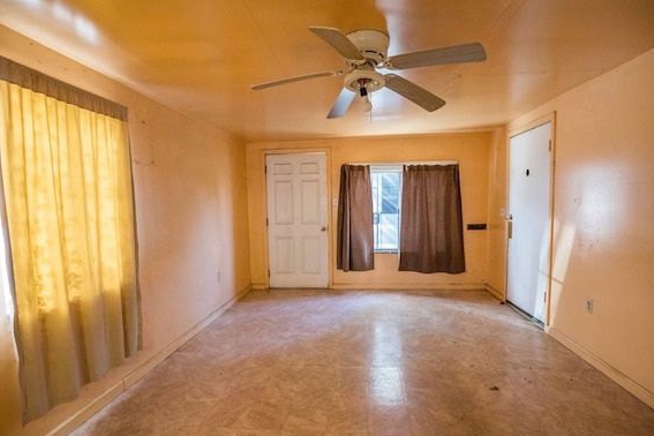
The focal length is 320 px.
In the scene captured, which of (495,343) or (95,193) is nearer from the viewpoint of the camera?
(95,193)

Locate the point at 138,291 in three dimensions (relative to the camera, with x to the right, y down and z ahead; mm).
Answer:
(-1356, 533, 2311)

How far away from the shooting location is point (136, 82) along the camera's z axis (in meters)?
2.34

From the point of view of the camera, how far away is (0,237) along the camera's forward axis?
1537mm

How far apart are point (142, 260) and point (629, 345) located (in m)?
3.53

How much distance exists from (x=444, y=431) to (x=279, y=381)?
1.16m

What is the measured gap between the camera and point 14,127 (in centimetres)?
155

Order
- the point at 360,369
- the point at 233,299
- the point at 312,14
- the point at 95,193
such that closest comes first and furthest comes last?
the point at 312,14 → the point at 95,193 → the point at 360,369 → the point at 233,299

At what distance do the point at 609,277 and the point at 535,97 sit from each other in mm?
1610

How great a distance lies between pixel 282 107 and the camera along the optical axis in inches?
117

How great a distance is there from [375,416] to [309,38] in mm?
2203

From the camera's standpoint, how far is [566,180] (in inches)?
106

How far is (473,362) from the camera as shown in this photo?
2.48 metres

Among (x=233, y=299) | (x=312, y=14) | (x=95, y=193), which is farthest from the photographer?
(x=233, y=299)

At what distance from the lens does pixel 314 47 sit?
181 centimetres

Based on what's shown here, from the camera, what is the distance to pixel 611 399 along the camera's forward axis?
1.97 m

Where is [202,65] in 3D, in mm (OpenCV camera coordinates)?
(-784, -961, 2056)

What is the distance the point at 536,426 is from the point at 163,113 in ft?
11.6

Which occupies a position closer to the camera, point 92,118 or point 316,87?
point 92,118

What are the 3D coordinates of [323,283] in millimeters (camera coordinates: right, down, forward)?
(-47, 974, 4684)

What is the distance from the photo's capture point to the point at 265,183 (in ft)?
15.5

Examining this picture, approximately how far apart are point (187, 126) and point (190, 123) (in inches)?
3.0

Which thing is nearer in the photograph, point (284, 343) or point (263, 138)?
point (284, 343)
